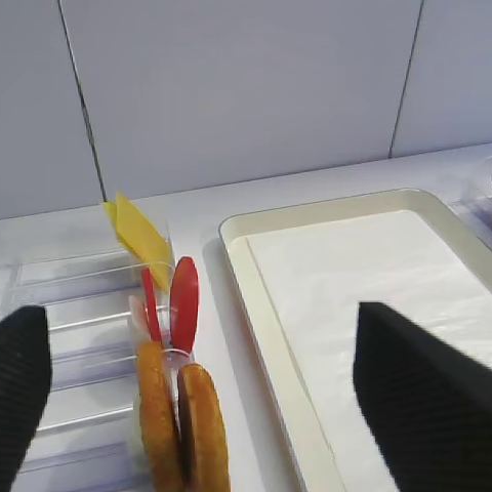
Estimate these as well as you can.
Relative to the hand, does the tomato slices located at [172, 302] fall on the left or right? Left
Work out how much the end effector should move sideways and vertically to point at the bun halves located at [206, 433]. Answer in centimetres. Round it. 0 centimetres right, then 14 centimetres down
How far ahead along the tool axis is the tomato slices located at [172, 302] from the TCP? Answer in centimetres. Round it. 29 centimetres
Along the viewing direction, how far away is the bun halves located at [206, 433]? Answer in centimetres. Round it. 29 centimetres
